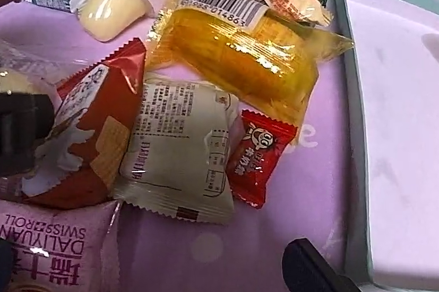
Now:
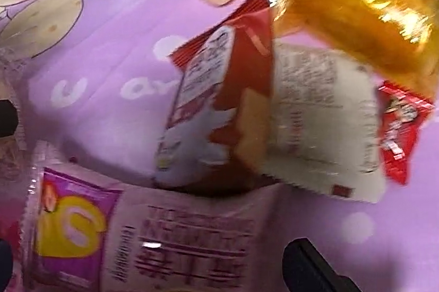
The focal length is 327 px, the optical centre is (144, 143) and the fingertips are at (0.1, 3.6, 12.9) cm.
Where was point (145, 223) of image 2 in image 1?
[1, 228]
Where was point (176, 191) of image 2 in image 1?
[27, 203]
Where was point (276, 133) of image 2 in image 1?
[125, 160]
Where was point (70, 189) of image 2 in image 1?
out of view
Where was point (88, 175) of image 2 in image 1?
out of view
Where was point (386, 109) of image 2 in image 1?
[244, 136]
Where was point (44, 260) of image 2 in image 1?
out of view
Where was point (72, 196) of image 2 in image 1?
out of view
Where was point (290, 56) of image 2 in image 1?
[151, 91]
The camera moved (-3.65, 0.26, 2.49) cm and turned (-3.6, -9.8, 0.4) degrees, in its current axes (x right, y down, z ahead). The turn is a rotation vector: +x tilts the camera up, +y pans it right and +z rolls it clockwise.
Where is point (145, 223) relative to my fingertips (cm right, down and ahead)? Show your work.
In image 1: (1, 228)
Lens distortion: too large to triangulate
Estimated depth: about 10.2 cm
Right of the camera = (x - centre x) * depth / focal length = (145 - 144) * 10.2 / 327 = 0.0 cm
Down from the camera = (y - centre y) * depth / focal length = (223 - 143) * 10.2 / 327 = 2.5 cm
From the fingertips = (right, down, depth) - fingertips = (0.0, 2.5, 10.2) - (0.1, 3.6, 12.9) = (-0.1, -1.1, -2.7) cm
Between the fingers? maybe
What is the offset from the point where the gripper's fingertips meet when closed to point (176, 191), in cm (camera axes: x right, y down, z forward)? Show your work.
In image 1: (27, 203)
Lens distortion: too large to triangulate
Estimated depth: about 11.5 cm
Right of the camera = (x - centre x) * depth / focal length = (176 - 144) * 11.5 / 327 = 1.1 cm
Down from the camera = (y - centre y) * depth / focal length = (191 - 143) * 11.5 / 327 = 1.7 cm
From the fingertips = (right, down, depth) - fingertips = (1.1, 1.7, 11.5) - (0.1, 3.6, 12.9) = (1.0, -1.9, -1.4) cm
Between the fingers? no
